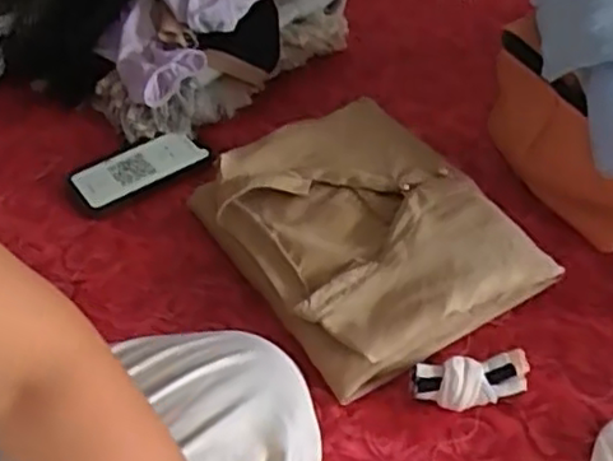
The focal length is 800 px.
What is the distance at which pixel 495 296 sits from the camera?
0.664 meters

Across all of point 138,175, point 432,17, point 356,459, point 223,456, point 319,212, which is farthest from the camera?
point 432,17

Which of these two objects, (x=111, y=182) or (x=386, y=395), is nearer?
(x=386, y=395)

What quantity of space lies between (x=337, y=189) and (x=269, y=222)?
0.075 meters

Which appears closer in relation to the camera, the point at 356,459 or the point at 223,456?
the point at 223,456

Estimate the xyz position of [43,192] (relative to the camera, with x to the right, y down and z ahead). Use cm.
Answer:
(-27.1, -3.9, 82.4)

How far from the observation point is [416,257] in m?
0.683

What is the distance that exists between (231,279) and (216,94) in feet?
0.868

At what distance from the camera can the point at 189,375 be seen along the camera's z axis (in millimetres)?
527

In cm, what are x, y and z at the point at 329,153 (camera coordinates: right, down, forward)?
(2.2, -7.5, 77.8)

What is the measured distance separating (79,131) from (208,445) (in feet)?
1.535

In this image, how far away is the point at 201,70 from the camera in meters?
0.873

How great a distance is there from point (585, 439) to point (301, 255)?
0.876 ft

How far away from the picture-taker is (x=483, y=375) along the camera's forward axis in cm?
63.1

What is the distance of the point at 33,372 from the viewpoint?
385 mm

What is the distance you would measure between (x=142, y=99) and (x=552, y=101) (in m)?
0.418

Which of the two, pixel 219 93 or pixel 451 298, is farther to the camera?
pixel 219 93

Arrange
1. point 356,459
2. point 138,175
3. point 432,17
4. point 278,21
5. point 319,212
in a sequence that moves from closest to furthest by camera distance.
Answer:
point 356,459
point 319,212
point 138,175
point 278,21
point 432,17

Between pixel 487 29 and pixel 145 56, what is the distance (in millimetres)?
406

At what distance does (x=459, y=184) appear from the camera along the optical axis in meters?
0.754

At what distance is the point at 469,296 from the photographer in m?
0.648

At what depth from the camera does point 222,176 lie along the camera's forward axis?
76.7 cm

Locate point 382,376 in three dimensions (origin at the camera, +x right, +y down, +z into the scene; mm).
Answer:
(61, 117, 650)
